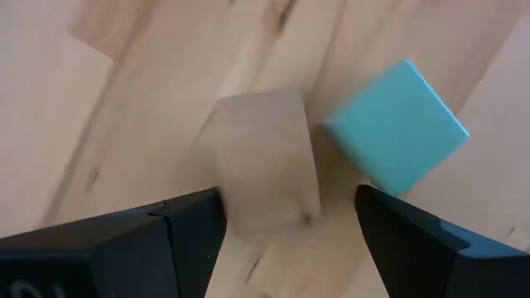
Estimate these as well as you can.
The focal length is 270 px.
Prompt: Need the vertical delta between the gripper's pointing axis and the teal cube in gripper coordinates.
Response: Approximately 1.4 in up.

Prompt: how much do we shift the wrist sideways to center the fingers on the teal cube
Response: Looks like 1.1 in right.

